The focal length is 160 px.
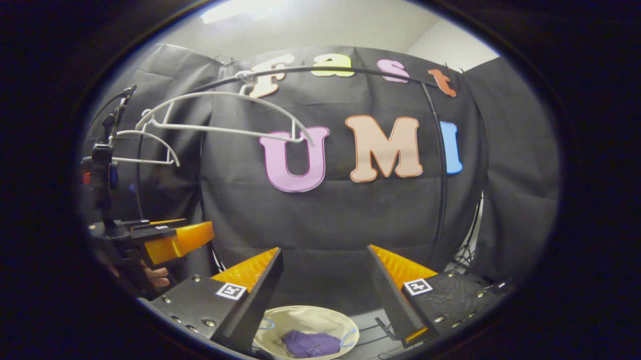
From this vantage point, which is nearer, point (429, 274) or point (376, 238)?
point (429, 274)

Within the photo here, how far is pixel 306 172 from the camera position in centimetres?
65.5

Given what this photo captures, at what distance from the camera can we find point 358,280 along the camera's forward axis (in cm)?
63.1

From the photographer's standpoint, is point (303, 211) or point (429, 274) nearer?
point (429, 274)

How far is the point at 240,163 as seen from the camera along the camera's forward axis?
25.14 inches

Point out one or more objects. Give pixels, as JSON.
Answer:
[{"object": "bare hanger", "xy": [220, 117]}]

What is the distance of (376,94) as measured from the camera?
24.25 inches

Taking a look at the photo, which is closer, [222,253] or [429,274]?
[429,274]

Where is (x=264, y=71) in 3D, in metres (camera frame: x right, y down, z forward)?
(-0.132, -0.297, 0.264)

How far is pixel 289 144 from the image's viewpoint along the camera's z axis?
2.158 feet

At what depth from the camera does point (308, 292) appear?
0.64 metres

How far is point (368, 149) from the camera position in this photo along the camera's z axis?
0.61 m

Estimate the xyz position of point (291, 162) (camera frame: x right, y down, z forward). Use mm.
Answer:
(-130, -102, 662)

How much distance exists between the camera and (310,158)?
2.112 ft

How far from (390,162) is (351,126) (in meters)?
0.23

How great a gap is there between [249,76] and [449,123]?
35.73 inches

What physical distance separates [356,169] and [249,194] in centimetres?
47.3

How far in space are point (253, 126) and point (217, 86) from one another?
0.41 m
